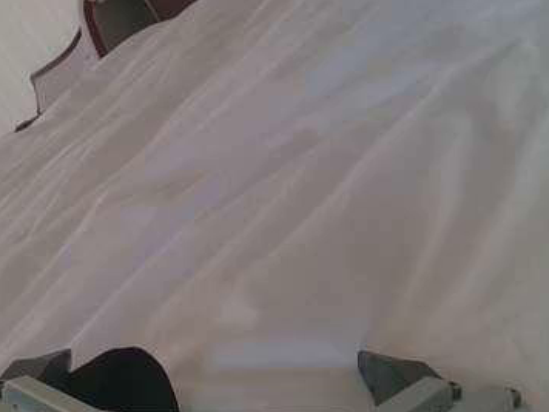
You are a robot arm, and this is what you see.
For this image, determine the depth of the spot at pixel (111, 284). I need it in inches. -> Its depth is about 13.0 in.
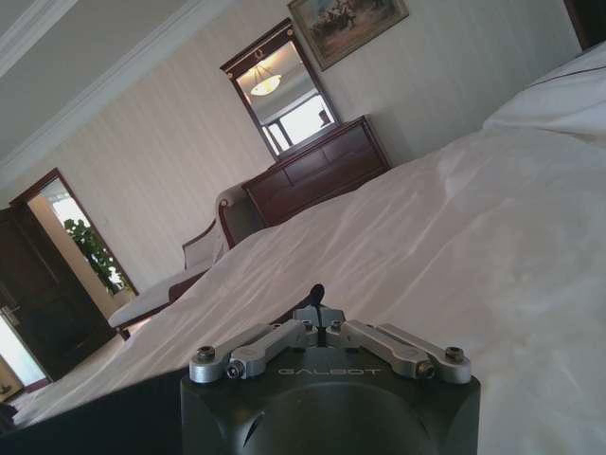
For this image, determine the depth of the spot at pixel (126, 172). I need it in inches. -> Its depth is about 152.2 in.
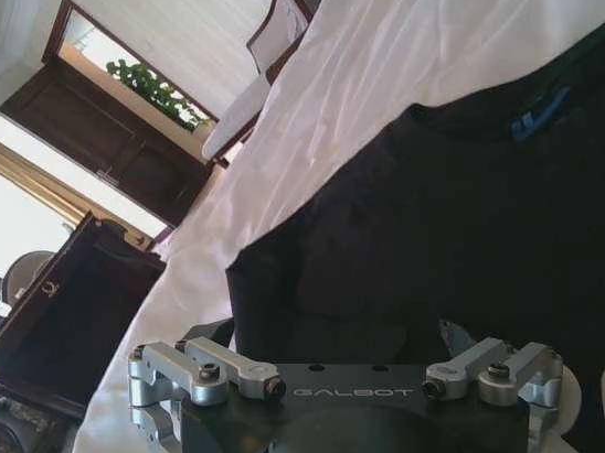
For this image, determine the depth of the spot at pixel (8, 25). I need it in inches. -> Its depth is about 160.6 in.
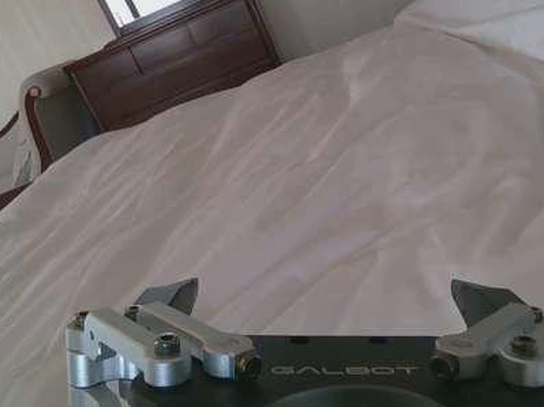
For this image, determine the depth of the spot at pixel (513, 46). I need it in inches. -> Its depth is about 30.9 in.
